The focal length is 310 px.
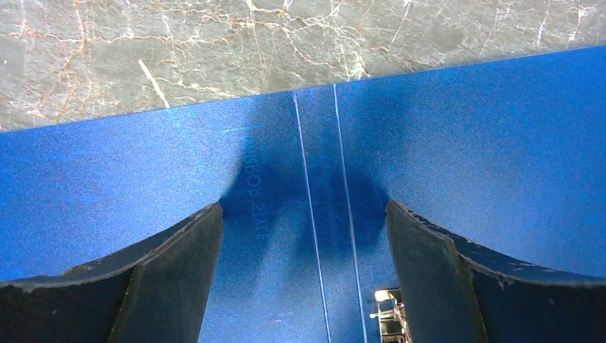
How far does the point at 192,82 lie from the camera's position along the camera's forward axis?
0.138m

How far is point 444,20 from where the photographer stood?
5.23 inches

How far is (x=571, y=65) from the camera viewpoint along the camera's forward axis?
13.4 centimetres

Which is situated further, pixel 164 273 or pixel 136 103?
pixel 136 103

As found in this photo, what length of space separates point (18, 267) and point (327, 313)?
15.6 cm

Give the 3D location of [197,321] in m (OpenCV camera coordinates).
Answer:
(-0.041, 0.055, 0.114)

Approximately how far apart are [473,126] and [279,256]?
10.8cm

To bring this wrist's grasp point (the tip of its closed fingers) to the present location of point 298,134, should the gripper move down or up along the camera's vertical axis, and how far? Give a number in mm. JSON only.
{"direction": "up", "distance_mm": 36}

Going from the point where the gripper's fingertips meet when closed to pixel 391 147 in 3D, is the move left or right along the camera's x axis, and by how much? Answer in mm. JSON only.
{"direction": "right", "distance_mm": 40}

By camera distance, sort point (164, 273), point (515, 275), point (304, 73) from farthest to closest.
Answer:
point (304, 73) → point (164, 273) → point (515, 275)

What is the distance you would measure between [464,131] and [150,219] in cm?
15.2

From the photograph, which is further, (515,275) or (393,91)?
(393,91)

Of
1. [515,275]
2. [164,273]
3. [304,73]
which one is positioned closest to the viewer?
[515,275]

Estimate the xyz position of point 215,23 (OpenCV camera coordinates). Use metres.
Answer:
(-0.041, -0.066, 0.135)

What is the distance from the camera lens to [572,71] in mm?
135

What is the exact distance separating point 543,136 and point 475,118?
0.032 metres

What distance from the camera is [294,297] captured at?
152 mm

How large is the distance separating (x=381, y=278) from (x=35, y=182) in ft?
0.567

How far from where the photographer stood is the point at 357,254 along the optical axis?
5.85 inches

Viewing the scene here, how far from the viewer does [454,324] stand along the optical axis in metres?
0.081

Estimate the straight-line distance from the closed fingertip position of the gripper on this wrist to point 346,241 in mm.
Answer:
25

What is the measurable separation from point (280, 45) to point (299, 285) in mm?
113

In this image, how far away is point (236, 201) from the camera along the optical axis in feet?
0.480

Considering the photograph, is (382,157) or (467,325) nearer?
(467,325)

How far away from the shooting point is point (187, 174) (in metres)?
0.145

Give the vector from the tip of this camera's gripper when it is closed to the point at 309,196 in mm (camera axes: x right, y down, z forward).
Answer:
(3, -7, -4)

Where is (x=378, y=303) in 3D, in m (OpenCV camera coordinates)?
(0.034, 0.064, 0.152)
